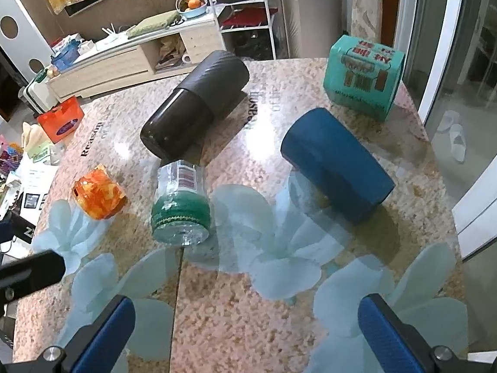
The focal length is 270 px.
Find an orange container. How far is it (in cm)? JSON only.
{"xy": [99, 194], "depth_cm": 30.3}
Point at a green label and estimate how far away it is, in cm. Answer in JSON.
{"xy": [181, 207], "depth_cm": 25.4}
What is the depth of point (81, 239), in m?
0.341
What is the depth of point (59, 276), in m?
0.112
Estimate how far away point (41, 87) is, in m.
1.766
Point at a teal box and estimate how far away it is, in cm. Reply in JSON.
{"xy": [367, 77], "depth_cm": 26.8}
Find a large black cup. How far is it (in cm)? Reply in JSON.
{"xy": [196, 105], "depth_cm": 32.4}
